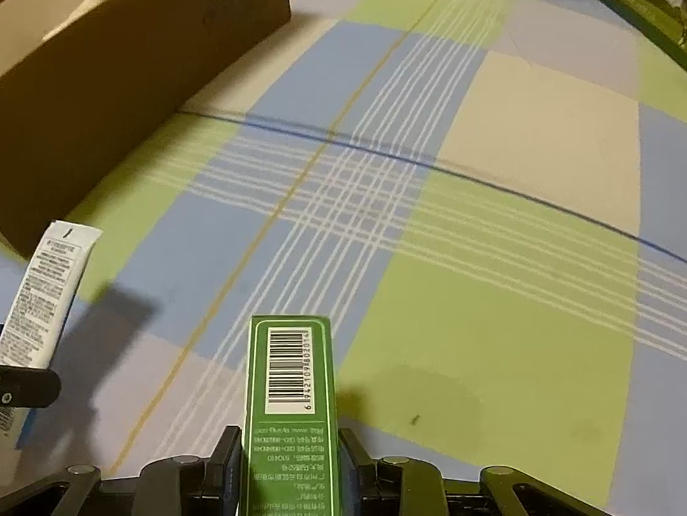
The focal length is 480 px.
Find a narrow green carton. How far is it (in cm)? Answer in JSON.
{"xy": [290, 515], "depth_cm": 10.9}
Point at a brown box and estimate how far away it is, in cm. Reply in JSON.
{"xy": [10, 120], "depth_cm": 23.1}
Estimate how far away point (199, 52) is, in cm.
33.4
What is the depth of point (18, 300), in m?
0.217
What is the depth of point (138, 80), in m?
0.300
